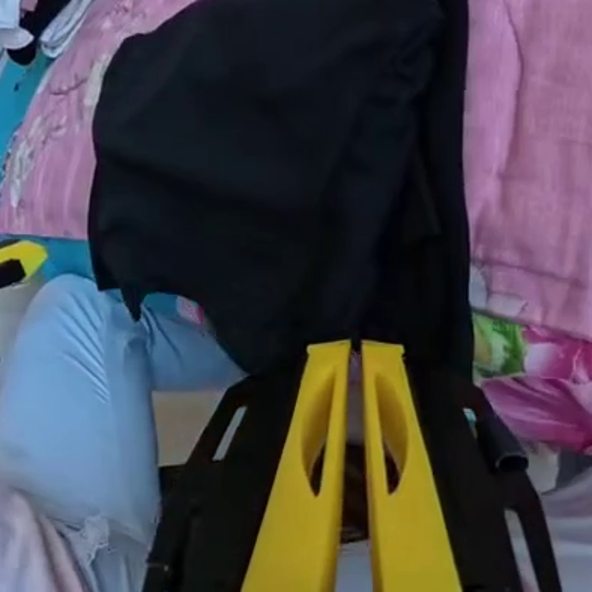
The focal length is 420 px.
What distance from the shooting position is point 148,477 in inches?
13.54

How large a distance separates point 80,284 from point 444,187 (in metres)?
0.43

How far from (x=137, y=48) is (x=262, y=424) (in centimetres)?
33.8

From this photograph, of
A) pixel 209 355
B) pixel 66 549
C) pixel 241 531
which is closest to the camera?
pixel 241 531

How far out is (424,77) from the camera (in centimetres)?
17.4

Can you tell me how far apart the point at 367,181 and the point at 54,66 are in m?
0.66

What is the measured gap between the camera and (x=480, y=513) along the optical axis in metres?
0.06

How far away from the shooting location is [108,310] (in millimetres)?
454

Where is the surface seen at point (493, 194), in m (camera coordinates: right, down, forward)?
(0.079, -0.043, 0.159)

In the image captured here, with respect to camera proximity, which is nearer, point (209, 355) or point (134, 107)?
point (134, 107)

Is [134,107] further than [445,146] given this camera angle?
Yes

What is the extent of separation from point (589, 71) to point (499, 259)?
9.1 cm

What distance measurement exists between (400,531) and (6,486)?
33.8 centimetres

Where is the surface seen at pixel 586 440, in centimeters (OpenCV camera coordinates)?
(14.4, 7.0, 16.9)

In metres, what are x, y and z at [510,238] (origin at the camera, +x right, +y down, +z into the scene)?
(0.085, -0.025, 0.155)

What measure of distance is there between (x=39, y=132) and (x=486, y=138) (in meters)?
0.60

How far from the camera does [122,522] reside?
0.29 meters

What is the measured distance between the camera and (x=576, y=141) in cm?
13.8

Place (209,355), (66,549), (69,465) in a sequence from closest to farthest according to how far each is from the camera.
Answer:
(66,549)
(69,465)
(209,355)

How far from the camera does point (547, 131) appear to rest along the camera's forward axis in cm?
14.5

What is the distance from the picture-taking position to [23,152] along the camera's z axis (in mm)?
559

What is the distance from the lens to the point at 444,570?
5.5 cm

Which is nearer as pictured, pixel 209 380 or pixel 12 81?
pixel 209 380
